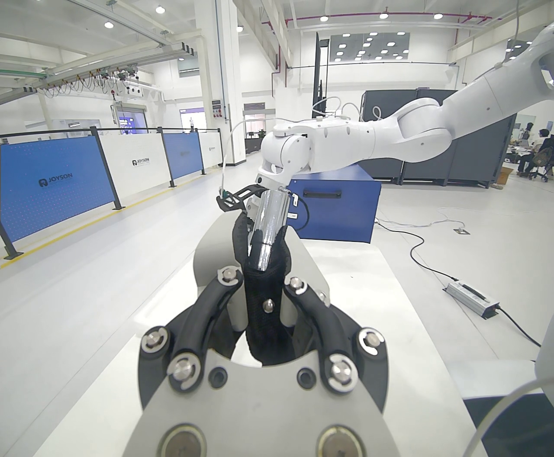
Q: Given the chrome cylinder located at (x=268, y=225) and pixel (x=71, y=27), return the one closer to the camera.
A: Closer: the chrome cylinder located at (x=268, y=225)
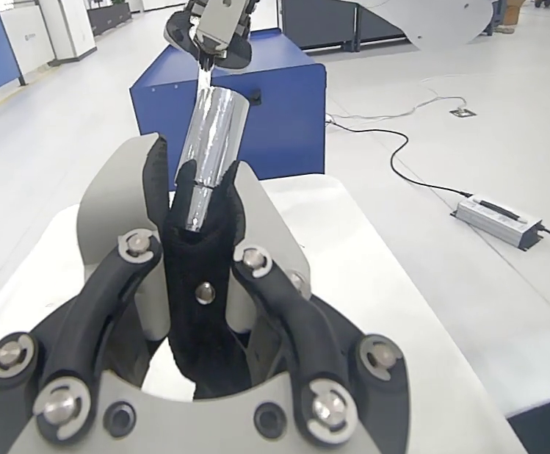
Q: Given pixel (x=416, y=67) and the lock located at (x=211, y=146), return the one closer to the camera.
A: Closer: the lock located at (x=211, y=146)
